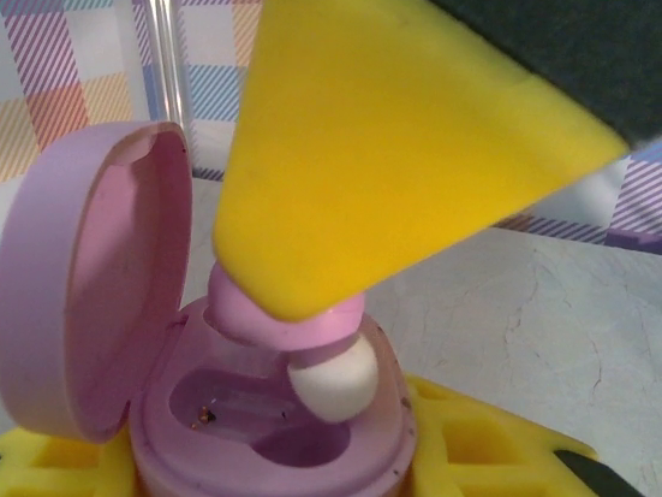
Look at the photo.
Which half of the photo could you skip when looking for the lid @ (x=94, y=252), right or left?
right
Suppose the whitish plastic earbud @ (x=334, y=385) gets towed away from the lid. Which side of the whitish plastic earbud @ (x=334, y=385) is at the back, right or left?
left
